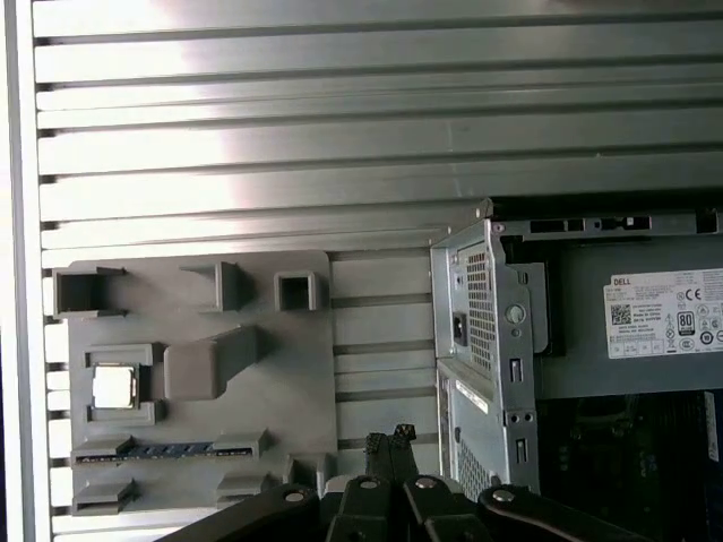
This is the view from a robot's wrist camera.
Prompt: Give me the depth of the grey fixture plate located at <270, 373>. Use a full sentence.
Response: The grey fixture plate located at <270, 373> has a depth from the camera of 37.1 cm.

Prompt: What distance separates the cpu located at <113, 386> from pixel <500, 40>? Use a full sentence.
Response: Measured in 3D, the distance from the cpu located at <113, 386> to pixel <500, 40> is 43.8 cm.

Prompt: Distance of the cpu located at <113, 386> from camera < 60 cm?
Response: Yes.

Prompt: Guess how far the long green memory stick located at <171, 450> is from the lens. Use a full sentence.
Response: The long green memory stick located at <171, 450> sits 35.4 cm from the camera.

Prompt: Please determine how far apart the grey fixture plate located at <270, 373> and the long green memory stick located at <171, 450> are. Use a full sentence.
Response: The distance of the grey fixture plate located at <270, 373> from the long green memory stick located at <171, 450> is about 9.8 cm.

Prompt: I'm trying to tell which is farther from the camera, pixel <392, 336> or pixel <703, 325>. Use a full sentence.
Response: When pixel <392, 336> and pixel <703, 325> are compared by camera distance, the farther is pixel <392, 336>.

